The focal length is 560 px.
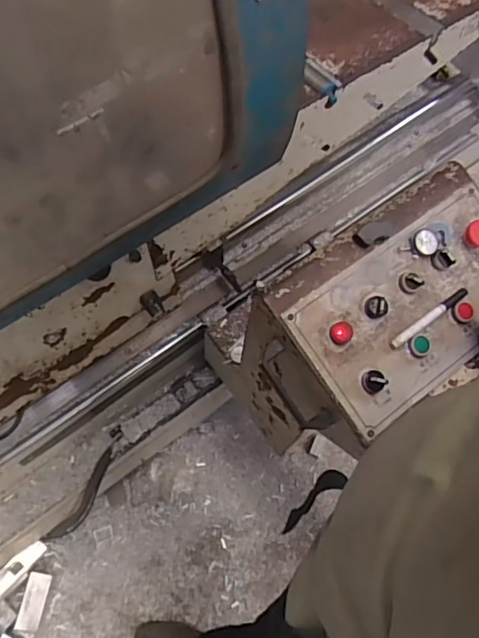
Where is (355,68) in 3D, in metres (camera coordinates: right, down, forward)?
(0.168, -0.364, 0.818)

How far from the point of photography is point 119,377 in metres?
1.12

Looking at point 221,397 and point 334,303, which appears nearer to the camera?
point 334,303

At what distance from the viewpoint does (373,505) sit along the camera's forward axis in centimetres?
39.0

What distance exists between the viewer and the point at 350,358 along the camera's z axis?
0.74 metres

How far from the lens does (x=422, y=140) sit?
1.25 m

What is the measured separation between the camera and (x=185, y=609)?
1.30 metres

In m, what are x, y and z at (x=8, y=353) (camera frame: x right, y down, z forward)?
(-0.323, 0.048, 0.782)

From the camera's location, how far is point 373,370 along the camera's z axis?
2.406 feet

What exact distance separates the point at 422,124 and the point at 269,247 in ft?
1.49

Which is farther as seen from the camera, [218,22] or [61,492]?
[61,492]

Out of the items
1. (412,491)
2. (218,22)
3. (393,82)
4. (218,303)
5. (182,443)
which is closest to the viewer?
(412,491)

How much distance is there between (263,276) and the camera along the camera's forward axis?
1.18m

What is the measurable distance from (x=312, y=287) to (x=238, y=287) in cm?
38.8

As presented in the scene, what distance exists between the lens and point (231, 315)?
1.13 meters

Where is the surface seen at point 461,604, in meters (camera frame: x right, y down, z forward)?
(0.095, 0.123, 0.243)

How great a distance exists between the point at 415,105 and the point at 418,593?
123.1 centimetres

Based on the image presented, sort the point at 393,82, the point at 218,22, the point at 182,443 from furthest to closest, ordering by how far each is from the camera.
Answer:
the point at 182,443
the point at 393,82
the point at 218,22

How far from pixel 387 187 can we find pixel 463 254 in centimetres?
53.1

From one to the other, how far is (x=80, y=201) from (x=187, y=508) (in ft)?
3.10

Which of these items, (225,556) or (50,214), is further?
(225,556)

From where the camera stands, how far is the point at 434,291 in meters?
0.78

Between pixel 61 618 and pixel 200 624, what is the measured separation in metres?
0.32
